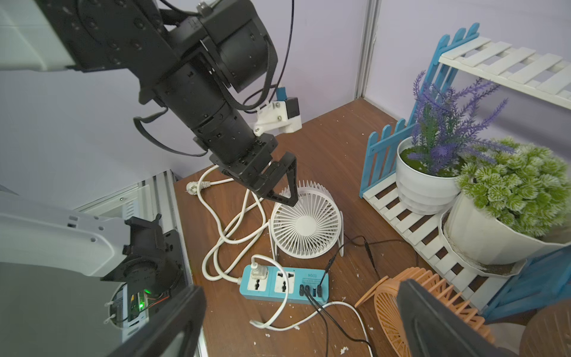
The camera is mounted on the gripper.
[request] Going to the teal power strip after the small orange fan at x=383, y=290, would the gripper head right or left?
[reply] Left.
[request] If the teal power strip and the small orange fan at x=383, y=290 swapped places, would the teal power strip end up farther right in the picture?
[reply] Yes.
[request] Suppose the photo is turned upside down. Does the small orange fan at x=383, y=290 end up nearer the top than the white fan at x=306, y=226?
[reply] Yes.
